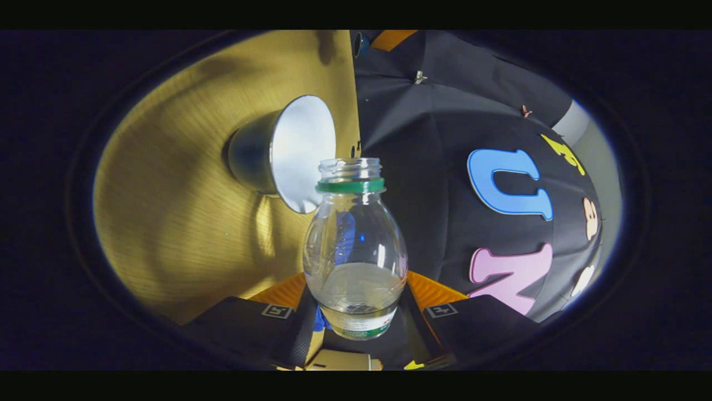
Of the spot at (389, 250) and the spot at (414, 130), the lower depth value goes to the spot at (389, 250).
The spot at (374, 200) lies at roughly 0.090 meters from the camera.
Checking the spot at (448, 177) against the spot at (298, 283), the one with less depth is the spot at (298, 283).
From the lens, the spot at (499, 174) is about 0.394 meters away.
In this image, the depth of the spot at (376, 268) is roughly 0.087 meters.
